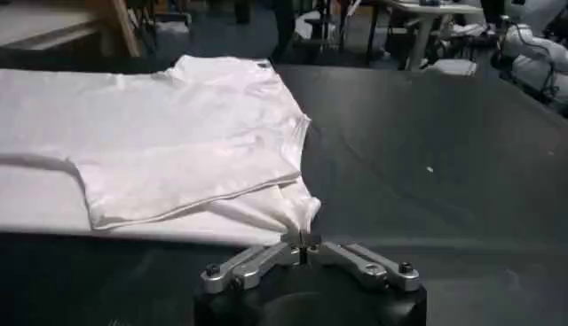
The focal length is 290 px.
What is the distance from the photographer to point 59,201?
0.26 meters

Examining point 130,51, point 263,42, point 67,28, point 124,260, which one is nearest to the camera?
point 124,260

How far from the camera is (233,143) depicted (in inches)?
12.48

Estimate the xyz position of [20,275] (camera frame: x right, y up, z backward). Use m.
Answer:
(-0.190, -0.078, -0.205)

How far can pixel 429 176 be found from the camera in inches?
12.13

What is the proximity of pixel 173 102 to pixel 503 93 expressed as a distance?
570 millimetres

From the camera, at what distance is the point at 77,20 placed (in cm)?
98.4

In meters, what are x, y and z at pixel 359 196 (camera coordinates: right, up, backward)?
(0.071, -0.028, -0.279)

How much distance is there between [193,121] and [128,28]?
92.7cm

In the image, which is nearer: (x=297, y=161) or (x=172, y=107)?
(x=297, y=161)

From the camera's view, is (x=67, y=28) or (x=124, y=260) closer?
(x=124, y=260)

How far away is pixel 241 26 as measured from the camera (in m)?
4.91

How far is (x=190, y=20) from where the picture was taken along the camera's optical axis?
476.1cm

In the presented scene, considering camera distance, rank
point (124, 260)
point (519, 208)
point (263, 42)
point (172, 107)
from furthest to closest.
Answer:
point (263, 42), point (172, 107), point (519, 208), point (124, 260)

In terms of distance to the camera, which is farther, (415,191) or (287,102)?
(287,102)

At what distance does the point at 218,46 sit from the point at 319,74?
3725mm

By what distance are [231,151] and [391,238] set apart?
6.89 inches

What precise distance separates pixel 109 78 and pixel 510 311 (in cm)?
59.3

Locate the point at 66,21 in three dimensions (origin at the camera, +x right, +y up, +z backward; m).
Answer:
(-0.733, 0.484, -0.952)

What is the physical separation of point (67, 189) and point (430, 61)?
1.97 meters

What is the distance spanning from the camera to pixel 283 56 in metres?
1.56

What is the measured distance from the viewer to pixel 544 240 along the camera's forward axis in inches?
9.48

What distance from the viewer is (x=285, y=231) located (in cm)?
22.0
